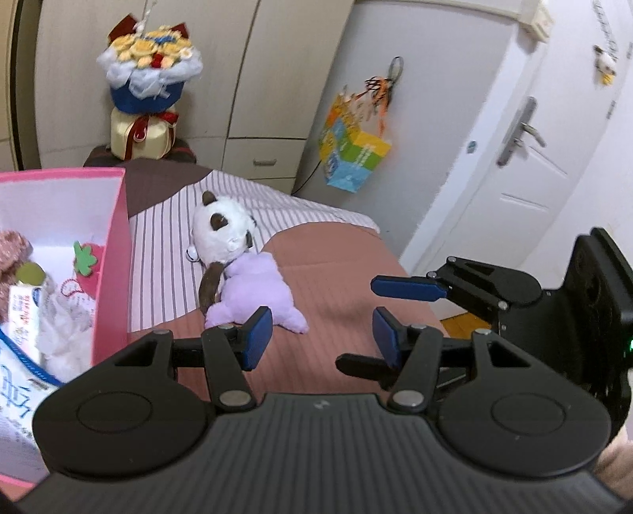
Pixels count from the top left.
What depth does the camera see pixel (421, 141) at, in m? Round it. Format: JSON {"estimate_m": 0.71}
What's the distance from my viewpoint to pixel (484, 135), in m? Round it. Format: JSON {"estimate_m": 0.60}
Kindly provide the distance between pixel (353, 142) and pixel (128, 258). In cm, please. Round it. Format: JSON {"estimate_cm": 63}
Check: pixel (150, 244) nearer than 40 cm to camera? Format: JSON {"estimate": true}
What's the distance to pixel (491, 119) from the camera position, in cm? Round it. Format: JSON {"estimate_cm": 57}
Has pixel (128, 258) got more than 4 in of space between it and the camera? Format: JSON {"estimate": true}
